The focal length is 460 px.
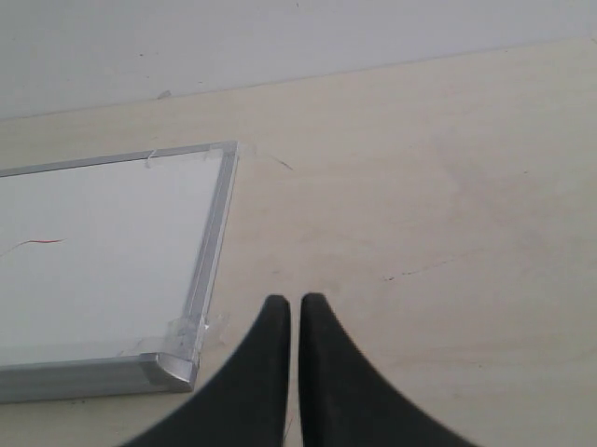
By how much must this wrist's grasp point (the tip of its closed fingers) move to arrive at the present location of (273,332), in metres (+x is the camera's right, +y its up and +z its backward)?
(-0.004, 0.006, 0.027)

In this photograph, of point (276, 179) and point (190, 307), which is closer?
point (190, 307)

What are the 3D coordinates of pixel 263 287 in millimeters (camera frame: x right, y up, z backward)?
(-26, -64, -353)

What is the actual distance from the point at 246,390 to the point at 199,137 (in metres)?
0.51

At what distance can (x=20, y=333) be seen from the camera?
1.164ft

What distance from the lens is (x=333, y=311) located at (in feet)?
1.07

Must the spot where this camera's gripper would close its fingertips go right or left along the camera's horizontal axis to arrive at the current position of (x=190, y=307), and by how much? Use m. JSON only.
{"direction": "left", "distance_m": 0.080}

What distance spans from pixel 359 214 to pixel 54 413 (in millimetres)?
267

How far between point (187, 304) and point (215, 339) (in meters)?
0.04

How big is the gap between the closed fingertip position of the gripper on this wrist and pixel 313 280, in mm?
233

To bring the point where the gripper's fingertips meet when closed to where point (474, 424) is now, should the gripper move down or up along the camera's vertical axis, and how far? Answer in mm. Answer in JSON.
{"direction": "down", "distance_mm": 89}

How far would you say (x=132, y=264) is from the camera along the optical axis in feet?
1.30

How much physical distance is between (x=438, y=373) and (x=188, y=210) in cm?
26.9

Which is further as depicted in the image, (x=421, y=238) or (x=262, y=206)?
(x=262, y=206)

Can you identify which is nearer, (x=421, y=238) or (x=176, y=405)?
(x=176, y=405)

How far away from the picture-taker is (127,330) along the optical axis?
34.1cm

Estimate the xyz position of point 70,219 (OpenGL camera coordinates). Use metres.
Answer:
(-0.226, -0.015, -0.461)

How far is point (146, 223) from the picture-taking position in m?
0.44

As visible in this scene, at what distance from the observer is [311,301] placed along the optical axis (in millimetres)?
113

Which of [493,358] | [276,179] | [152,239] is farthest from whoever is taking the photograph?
[276,179]

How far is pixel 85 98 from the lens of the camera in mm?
681

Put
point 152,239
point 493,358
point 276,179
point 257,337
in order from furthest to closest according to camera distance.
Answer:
point 276,179 > point 152,239 > point 493,358 > point 257,337

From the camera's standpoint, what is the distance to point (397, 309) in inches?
12.56

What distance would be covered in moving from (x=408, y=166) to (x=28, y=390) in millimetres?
357

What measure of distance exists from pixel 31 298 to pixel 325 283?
0.24 meters

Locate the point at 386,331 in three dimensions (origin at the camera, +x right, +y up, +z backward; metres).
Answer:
(0.059, -0.085, -0.307)

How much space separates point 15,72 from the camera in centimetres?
65.8
